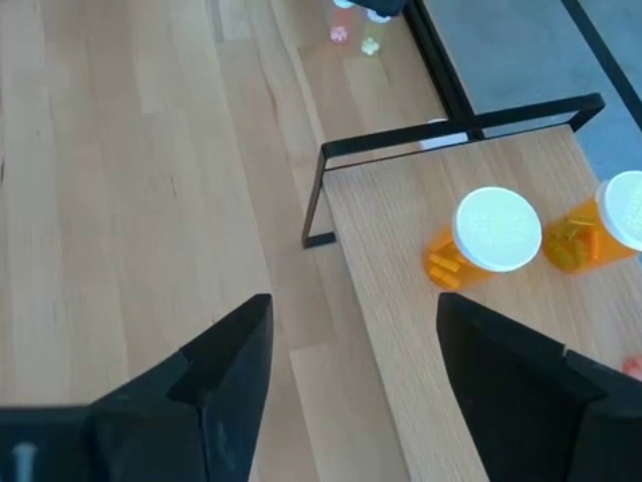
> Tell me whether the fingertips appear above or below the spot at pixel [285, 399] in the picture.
Above
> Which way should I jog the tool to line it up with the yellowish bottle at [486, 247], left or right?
Right
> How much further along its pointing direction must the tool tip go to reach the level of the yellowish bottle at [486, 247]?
~11.1 cm
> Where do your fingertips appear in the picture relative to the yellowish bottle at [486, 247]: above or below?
Below
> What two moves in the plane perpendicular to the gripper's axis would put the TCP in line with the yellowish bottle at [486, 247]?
8.0 cm to the right and 2.6 cm down
